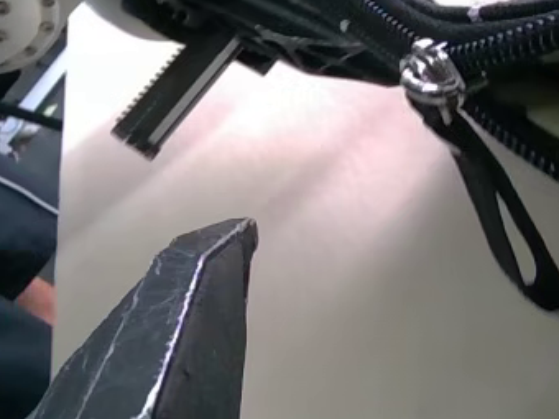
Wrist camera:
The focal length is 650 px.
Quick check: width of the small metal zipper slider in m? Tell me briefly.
Something like 0.011m.
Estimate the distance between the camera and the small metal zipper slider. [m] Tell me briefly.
0.100m from the camera.
